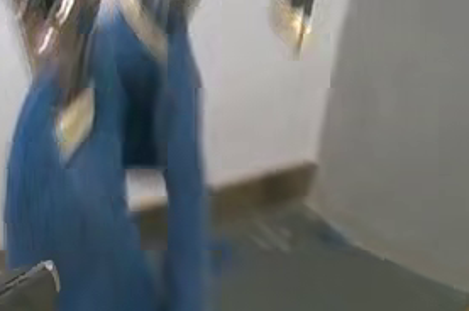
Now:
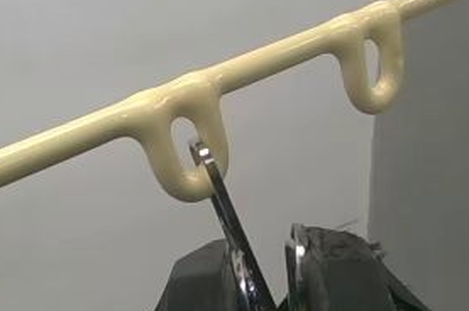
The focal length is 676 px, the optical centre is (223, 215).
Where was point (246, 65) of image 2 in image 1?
out of view
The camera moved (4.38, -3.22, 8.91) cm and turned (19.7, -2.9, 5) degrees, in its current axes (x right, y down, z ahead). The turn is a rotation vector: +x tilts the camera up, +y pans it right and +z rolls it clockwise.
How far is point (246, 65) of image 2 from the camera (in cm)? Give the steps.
Same point in image 1: out of view, so can't triangulate
Estimated depth ≈ 12.8 cm
